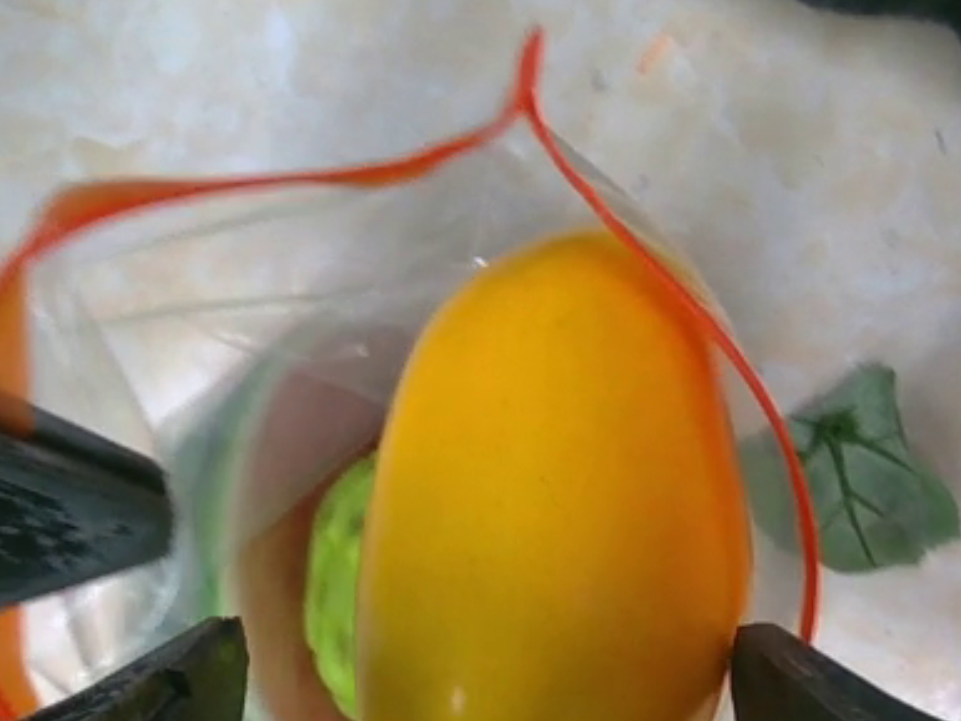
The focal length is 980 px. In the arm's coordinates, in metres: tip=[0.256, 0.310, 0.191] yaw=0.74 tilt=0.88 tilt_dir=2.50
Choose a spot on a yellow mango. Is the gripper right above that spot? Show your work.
Yellow mango: pixel (552, 560)
Where the gripper would land: (489, 637)
Gap right in the image: about 0.011 m
Gap up in the image: about 0.013 m
Image right, in the arm's axes = (cos(yaw), sin(yaw)) = (cos(0.74), sin(0.74)) = (0.738, 0.674)
Image up, in the arm's axes = (-sin(yaw), cos(yaw)) = (-0.674, 0.738)
Move = gap right * image right + gap up * image up = 0.011 * (0.738, 0.674) + 0.013 * (-0.674, 0.738) = (-0.001, 0.017) m
Target = tip + move = (0.256, 0.310) + (-0.001, 0.017) = (0.255, 0.327) m
Distance to move = sqrt((-0.001)^2 + 0.017^2) = 0.017 m
Lined up (within 0.02 m)? 0.017 < 0.02, so yes
